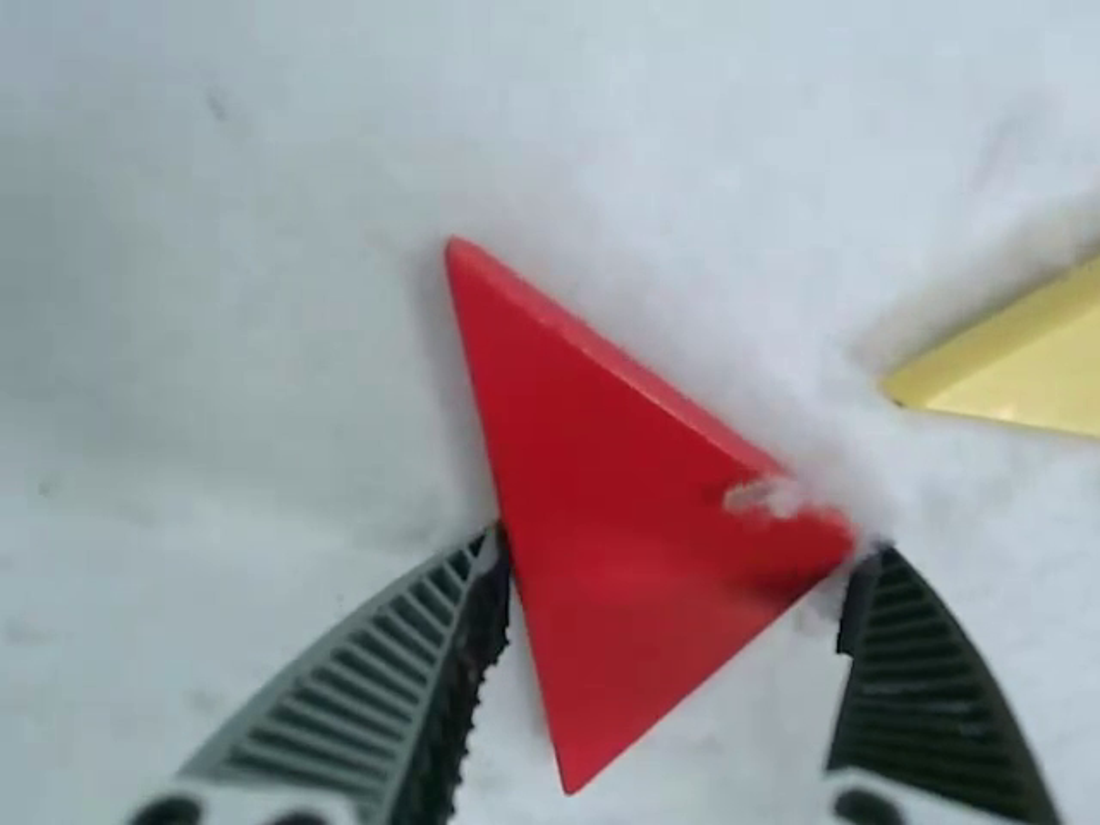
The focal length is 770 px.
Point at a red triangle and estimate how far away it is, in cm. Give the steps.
Pixel: (619, 499)
Edges: (502, 518), (771, 458)
Size in pixels = √((771 − 502)² + (518 − 458)²) = 276 px
Real size ≈ 3.9 cm
Distance = focal length × real size ÷ size in pixels = 770 × 3.9 ÷ 276 = 10.9 cm
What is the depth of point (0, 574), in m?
0.123
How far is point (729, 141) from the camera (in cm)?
9.2
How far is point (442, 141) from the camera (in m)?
0.092
